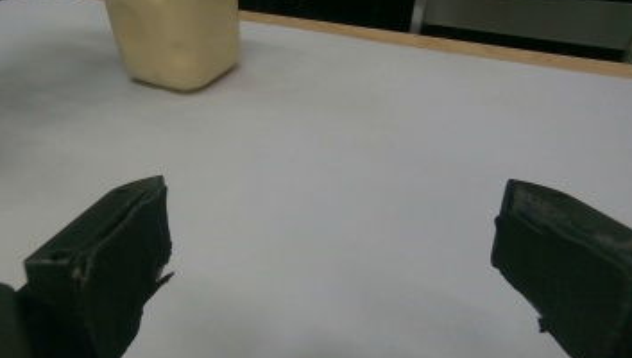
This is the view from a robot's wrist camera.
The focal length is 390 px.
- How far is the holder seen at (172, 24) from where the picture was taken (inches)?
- 10.7 in
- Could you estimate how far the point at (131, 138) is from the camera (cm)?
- 25.9 cm
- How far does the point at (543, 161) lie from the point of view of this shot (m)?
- 0.249 m
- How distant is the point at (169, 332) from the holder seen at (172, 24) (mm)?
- 213 mm
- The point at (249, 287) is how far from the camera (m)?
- 0.172 m
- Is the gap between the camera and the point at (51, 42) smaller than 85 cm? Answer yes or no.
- yes
